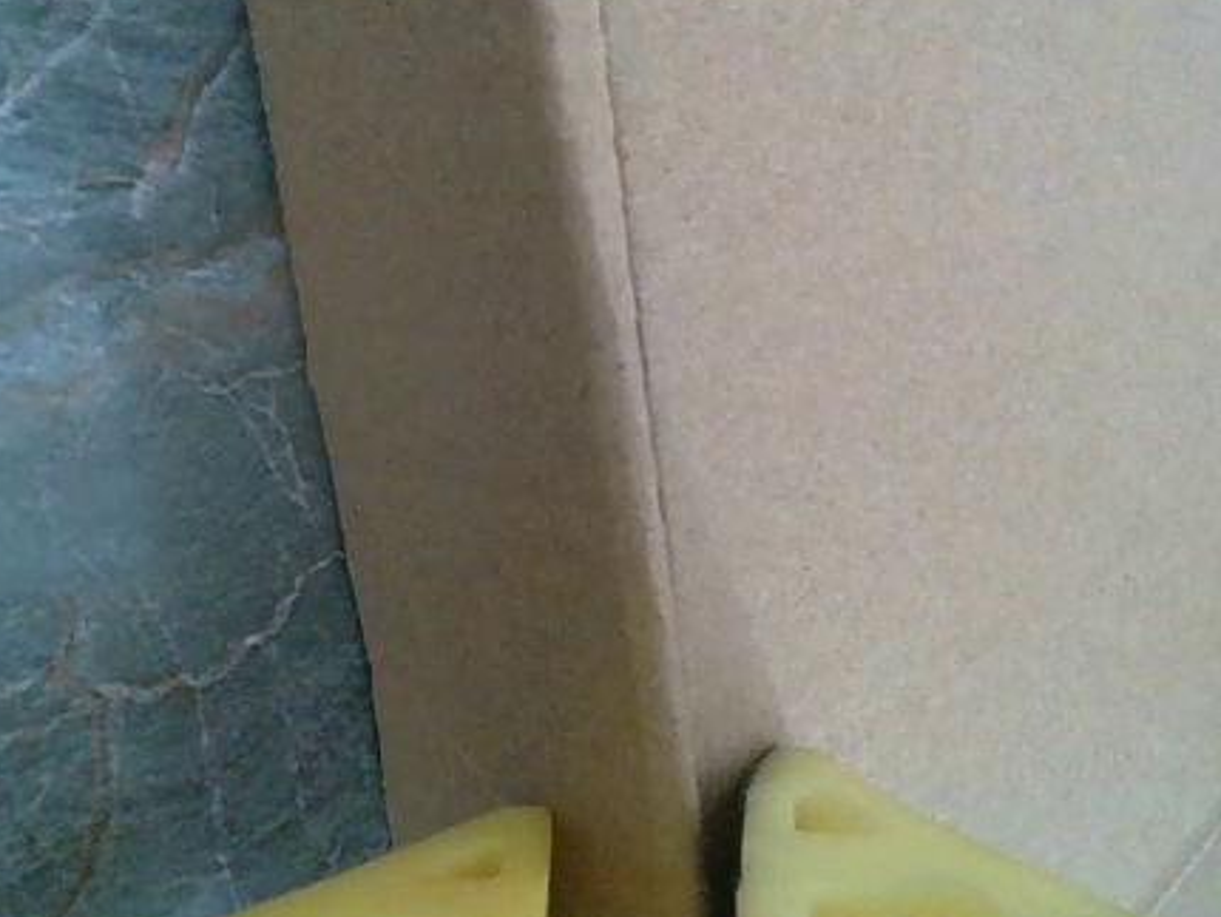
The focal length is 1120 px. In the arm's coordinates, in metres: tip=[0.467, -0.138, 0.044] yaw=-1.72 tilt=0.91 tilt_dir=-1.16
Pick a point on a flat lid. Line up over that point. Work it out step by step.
Flat lid: pixel (978, 276)
Spot straight below the gripper: (416, 752)
Gap right in the picture ≈ 0.038 m
Gap up in the picture ≈ 0.048 m
Picture right, in the arm's axes = (cos(yaw), sin(yaw)) = (cos(-1.72), sin(-1.72)) = (-0.149, -0.989)
Picture up, in the arm's axes = (-sin(yaw), cos(yaw)) = (0.989, -0.149)
Move = gap right * picture right + gap up * picture up = 0.038 * (-0.149, -0.989) + 0.048 * (0.989, -0.149) = (0.042, -0.045) m
Goal = tip + move = (0.467, -0.138) + (0.042, -0.045) = (0.509, -0.183) m
Length of the move = sqrt(0.042^2 + (-0.045)^2) = 0.062 m
Lined up before moving (within 0.02 m)? 0.062 >= 0.02, so no
